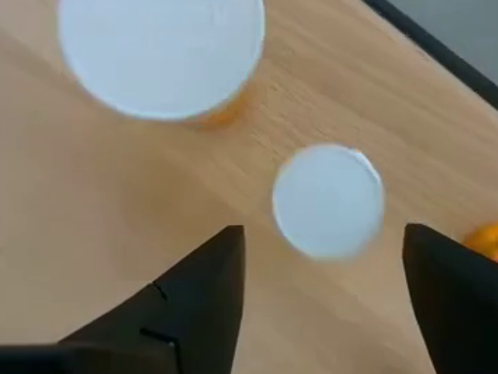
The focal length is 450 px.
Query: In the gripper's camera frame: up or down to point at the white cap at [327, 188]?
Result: up
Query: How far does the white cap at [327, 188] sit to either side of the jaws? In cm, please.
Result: left by 0.2
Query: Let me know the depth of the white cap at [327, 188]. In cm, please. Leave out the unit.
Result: 10.9
